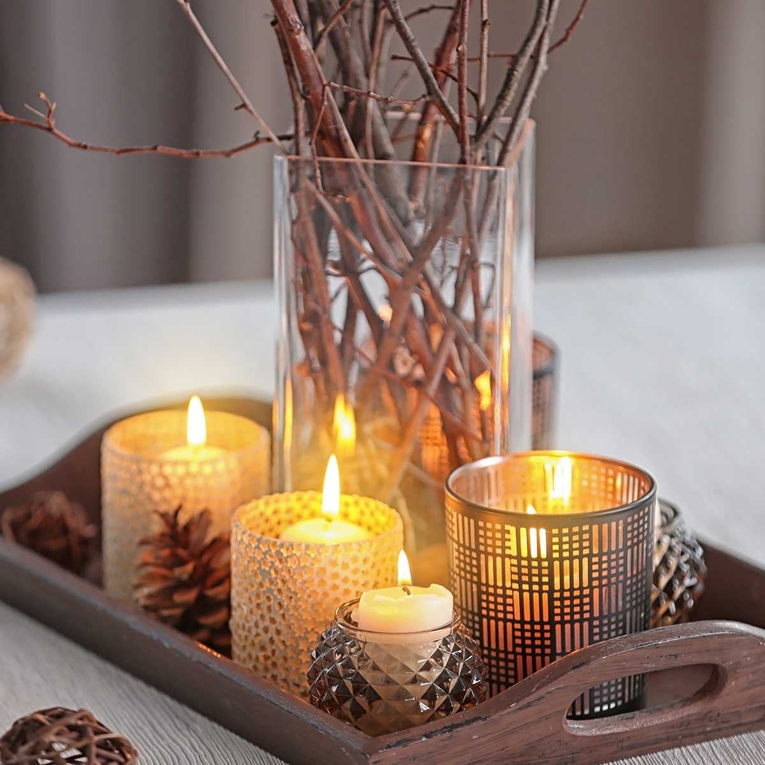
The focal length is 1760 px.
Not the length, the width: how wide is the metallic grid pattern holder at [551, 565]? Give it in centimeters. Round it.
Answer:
8 cm
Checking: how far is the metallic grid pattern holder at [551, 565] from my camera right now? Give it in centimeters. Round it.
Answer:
65 cm
